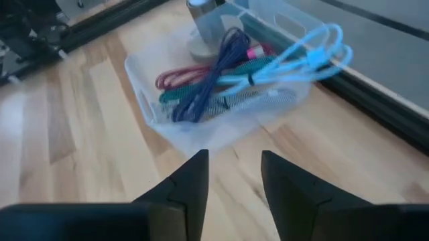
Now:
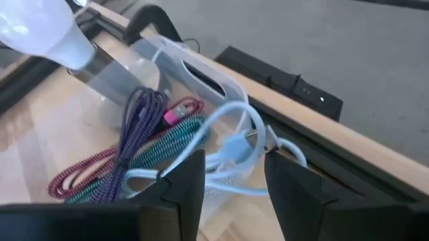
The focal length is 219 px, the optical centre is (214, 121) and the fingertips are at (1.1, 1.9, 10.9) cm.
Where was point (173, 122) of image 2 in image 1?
[251, 57]
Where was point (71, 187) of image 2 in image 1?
[170, 85]
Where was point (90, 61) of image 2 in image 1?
[205, 2]
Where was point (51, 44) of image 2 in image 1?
out of view
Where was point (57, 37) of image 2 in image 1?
out of view
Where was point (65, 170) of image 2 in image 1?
[166, 71]
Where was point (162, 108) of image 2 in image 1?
[246, 46]
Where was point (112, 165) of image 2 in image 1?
[202, 74]
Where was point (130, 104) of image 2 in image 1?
[227, 36]
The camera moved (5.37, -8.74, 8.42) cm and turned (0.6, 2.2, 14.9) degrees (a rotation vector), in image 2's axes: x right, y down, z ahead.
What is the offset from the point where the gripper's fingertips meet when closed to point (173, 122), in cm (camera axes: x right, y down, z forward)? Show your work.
Same point in image 1: (251, 57)
Lens distortion: small
With the camera's turn undone = (251, 57) rotated by (-0.6, -2.2, -14.9) degrees = (225, 54)
Shift in y = 54 - 122 = -68 px
Pixels from centre = 54 - 121 = -67 px
Depth = (focal length · move down - pixels from centre · move ahead) / shift = (219 · (-8.74) - (-67) · 8.42) / (-68) = (-1914.06 - (-564.14)) / (-68) = -1349.92 / (-68) = 19.9 cm
Right of the camera = (x - centre x) · depth / focal length = (173 - 214) · 19.9 / 219 = -3.7 cm
Down from the camera = (y - centre y) · depth / focal length = (122 - 121) · 19.9 / 219 = 0.1 cm
Offset = (right, down, depth) - fingertips = (-3.7, 0.1, 19.9) - (1.1, 1.9, 10.9) = (-4.8, -1.8, 9.0) cm
If I closed now, would that point be between the fingertips? no
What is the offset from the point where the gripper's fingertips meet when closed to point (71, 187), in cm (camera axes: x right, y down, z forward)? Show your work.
Same point in image 1: (170, 85)
Lens distortion: small
With the camera's turn undone = (170, 85) rotated by (-0.6, -2.2, -14.9) degrees = (154, 101)
Shift in y = 101 - 187 = -86 px
Pixels from centre = 101 - 121 = -20 px
Depth = (focal length · move down - pixels from centre · move ahead) / shift = (219 · (-8.74) - (-20) · 8.42) / (-86) = (-1914.06 - (-168.4)) / (-86) = -1745.66 / (-86) = 20.3 cm
Right of the camera ≈ -13.5 cm
Down from the camera ≈ 6.1 cm
Offset = (right, down, depth) - fingertips = (-13.5, 6.1, 20.3) - (1.1, 1.9, 10.9) = (-14.6, 4.2, 9.4) cm
If I closed now, would that point be between the fingertips? no
